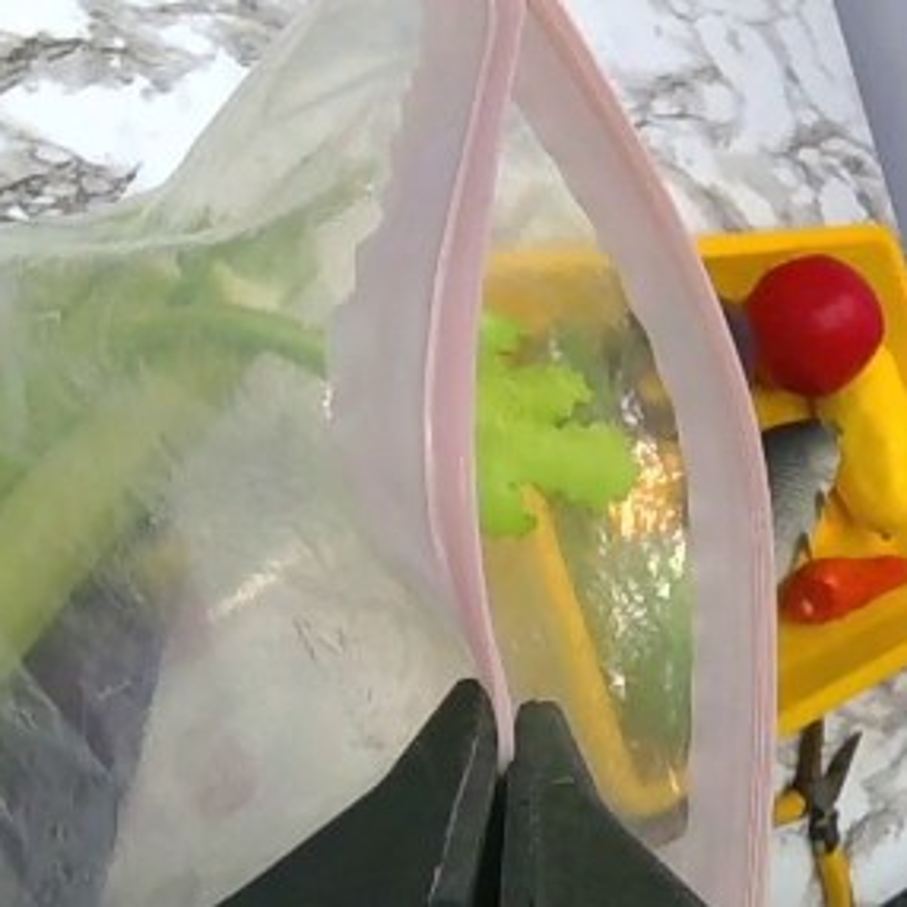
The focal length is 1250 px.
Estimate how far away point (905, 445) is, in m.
0.74
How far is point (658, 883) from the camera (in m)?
0.09
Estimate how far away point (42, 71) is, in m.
0.47
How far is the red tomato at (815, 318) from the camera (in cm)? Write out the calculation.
Actual span ~ 7.6 cm
Edges: (803, 259), (831, 393)
Span in the image = sqrt((831 - 803)**2 + (393 - 259)**2) = 137 px
Depth = focal length * actual span / span in the image = 1250 * 7.6 / 137 = 69.3 cm
